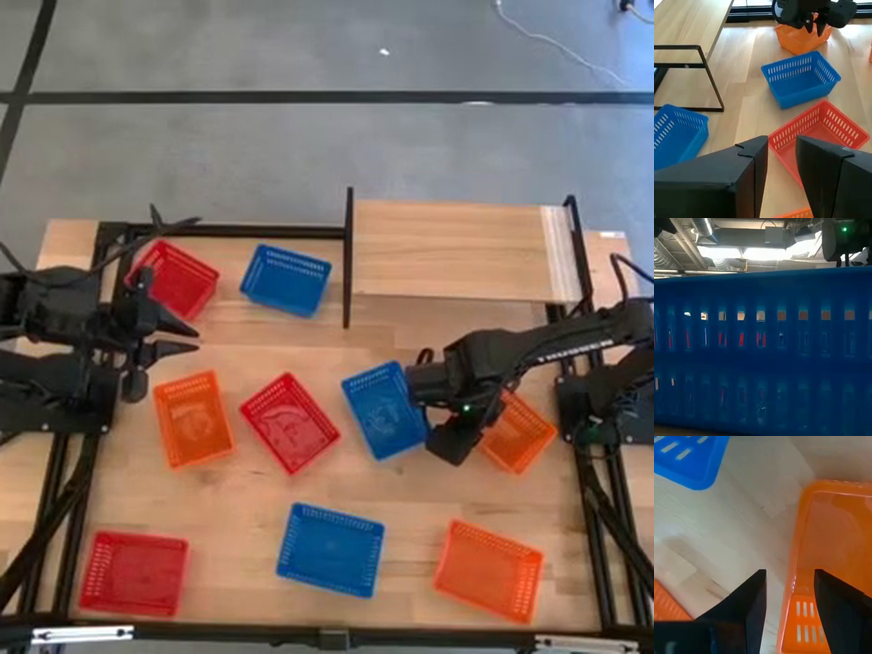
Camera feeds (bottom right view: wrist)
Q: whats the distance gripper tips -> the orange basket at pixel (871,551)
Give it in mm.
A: 92 millimeters
